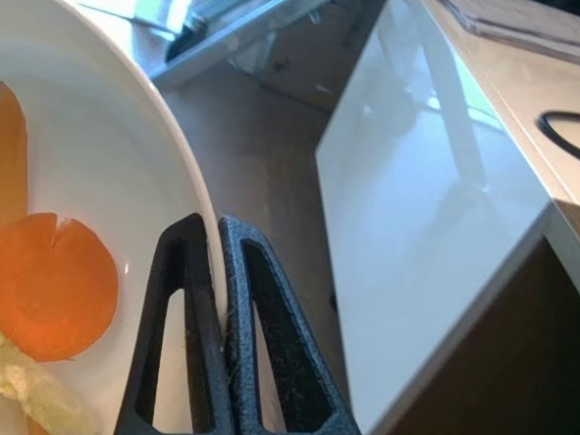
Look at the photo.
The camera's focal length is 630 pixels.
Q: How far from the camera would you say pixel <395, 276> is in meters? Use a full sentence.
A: The depth of pixel <395, 276> is 0.728 m.
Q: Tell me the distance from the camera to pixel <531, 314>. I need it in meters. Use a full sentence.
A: The photo places pixel <531, 314> at a depth of 0.522 m.
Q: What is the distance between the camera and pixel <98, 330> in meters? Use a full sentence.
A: The camera sees pixel <98, 330> at a depth of 0.152 m.
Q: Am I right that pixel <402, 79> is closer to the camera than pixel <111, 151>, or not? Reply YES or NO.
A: NO.
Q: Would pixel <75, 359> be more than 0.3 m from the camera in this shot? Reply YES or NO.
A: NO.
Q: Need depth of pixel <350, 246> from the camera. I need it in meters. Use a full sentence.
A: The camera sees pixel <350, 246> at a depth of 0.905 m.
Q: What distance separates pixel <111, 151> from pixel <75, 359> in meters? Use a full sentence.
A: Between pixel <111, 151> and pixel <75, 359>, the distance is 0.054 m.
